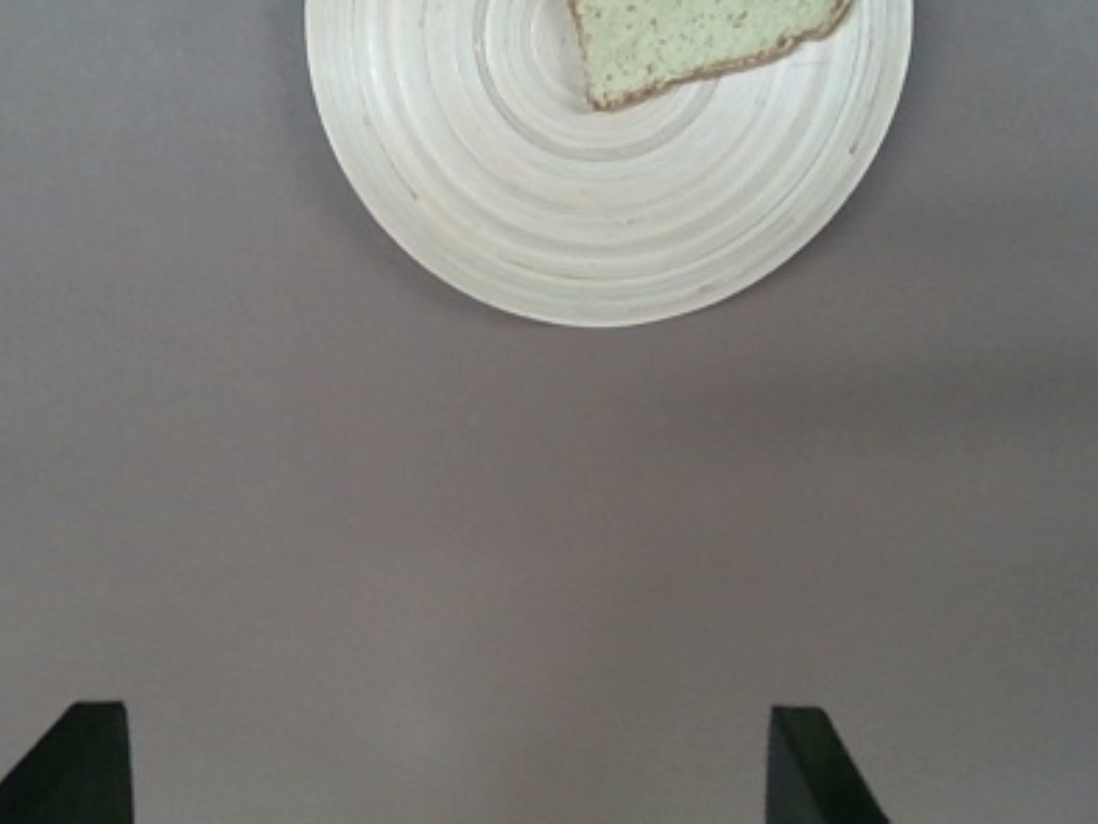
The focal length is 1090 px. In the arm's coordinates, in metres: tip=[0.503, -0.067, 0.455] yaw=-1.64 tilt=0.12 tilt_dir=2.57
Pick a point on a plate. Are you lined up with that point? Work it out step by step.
Plate: at (574, 216)
Where the gripper would land: (546, 318)
Gap right in the picture ≈ 0.015 m
Gap up in the picture ≈ 0.055 m
Picture right, in the arm's axes = (cos(yaw), sin(yaw)) = (cos(-1.64), sin(-1.64)) = (-0.069, -0.998)
Picture up, in the arm's axes = (-sin(yaw), cos(yaw)) = (0.998, -0.069)
Move = gap right × picture right + gap up × picture up = 0.015 × (-0.069, -0.998) + 0.055 × (0.998, -0.069) = (0.054, -0.019) m
Goal = tip + move = (0.503, -0.067) + (0.054, -0.019) = (0.557, -0.086) m
Distance to move = √(0.054² + (-0.019)²) = 0.057 m
Lined up (within 0.02 m)? 0.057 ≥ 0.02, so no
